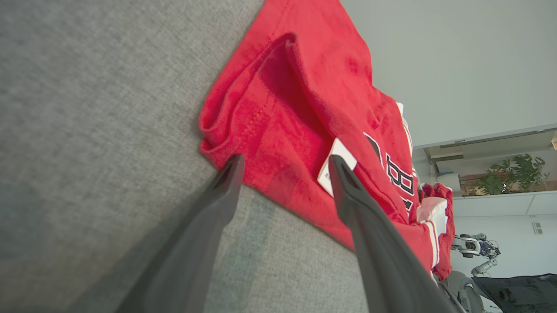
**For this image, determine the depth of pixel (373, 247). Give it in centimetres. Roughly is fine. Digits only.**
6

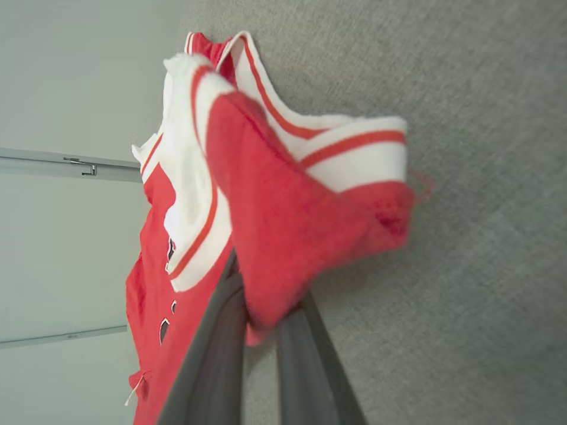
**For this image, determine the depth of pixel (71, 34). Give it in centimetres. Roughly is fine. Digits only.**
50

